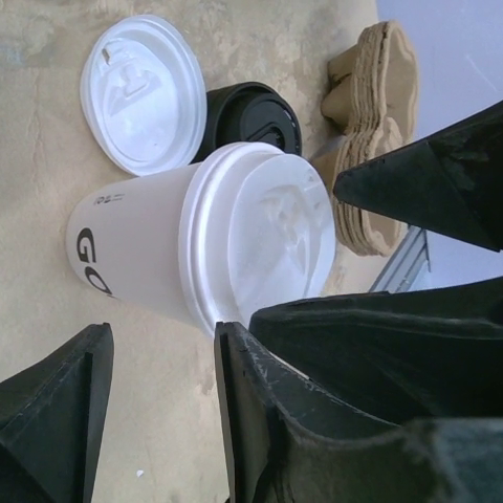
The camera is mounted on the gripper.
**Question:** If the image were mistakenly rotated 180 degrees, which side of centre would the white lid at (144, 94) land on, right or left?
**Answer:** right

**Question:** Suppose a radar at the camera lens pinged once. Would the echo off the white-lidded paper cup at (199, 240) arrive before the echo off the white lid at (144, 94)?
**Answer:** yes

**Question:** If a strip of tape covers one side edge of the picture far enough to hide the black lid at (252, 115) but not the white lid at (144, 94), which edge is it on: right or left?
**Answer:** right

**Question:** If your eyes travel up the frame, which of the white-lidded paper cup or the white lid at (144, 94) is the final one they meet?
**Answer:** the white lid

